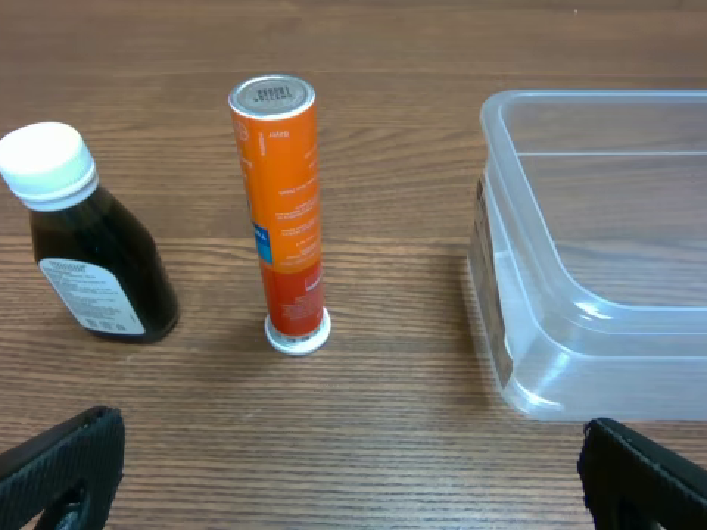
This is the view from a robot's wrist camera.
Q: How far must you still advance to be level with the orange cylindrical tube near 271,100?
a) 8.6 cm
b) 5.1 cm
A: a) 8.6 cm
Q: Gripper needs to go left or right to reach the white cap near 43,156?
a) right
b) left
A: b) left
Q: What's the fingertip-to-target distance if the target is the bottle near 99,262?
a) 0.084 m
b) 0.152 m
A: b) 0.152 m
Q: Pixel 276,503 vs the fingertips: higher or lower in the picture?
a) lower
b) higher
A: a) lower
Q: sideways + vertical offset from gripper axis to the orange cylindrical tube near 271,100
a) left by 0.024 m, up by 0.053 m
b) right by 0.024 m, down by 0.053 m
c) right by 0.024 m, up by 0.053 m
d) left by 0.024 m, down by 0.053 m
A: a) left by 0.024 m, up by 0.053 m
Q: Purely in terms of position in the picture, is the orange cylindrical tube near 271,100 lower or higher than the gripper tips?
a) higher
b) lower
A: a) higher
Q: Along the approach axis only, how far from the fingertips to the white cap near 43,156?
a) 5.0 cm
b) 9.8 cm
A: b) 9.8 cm
